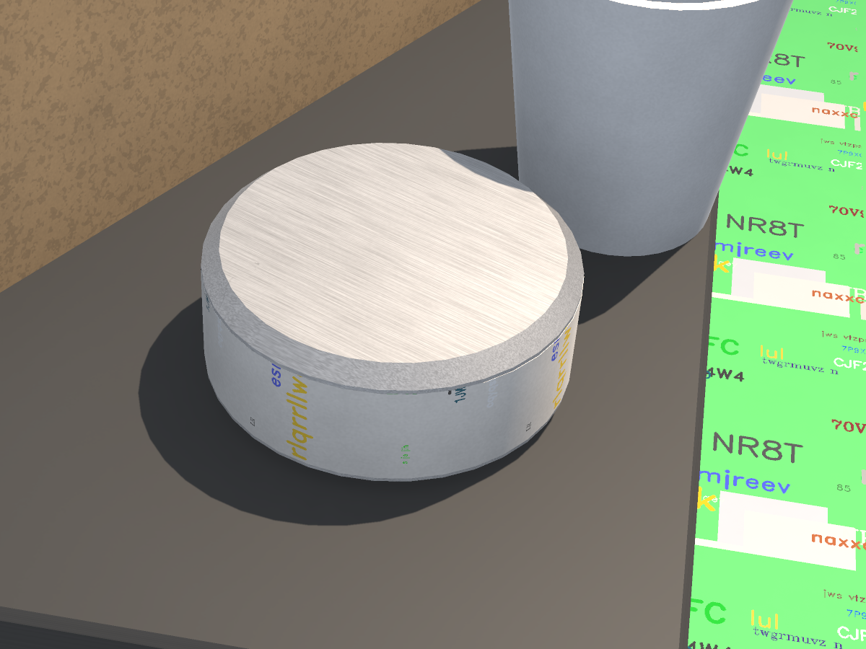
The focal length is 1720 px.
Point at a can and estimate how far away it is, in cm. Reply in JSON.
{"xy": [390, 311], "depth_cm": 36.4}
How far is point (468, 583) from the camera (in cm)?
35.5
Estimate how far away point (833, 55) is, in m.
1.903
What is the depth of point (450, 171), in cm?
40.2
